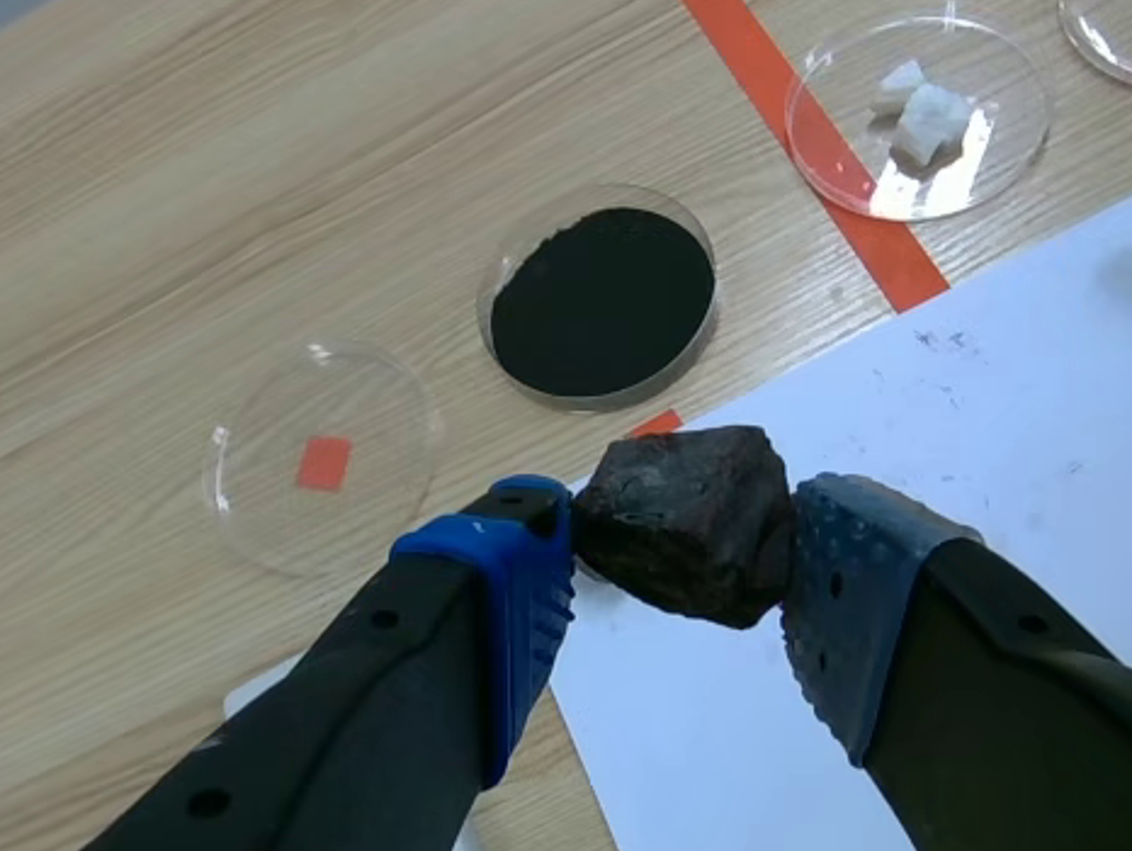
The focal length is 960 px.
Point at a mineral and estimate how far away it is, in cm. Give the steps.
Position in the image: (688, 521)
Edges: (574, 527), (793, 527)
Span in pixels = 793 - 574 = 219 px
Actual span ≈ 3.3 cm
Depth = focal length · actual span / span in pixels = 960 · 3.3 / 219 = 14.5 cm
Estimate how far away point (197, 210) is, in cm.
42.2
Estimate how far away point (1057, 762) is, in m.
0.091
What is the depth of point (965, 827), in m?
0.107
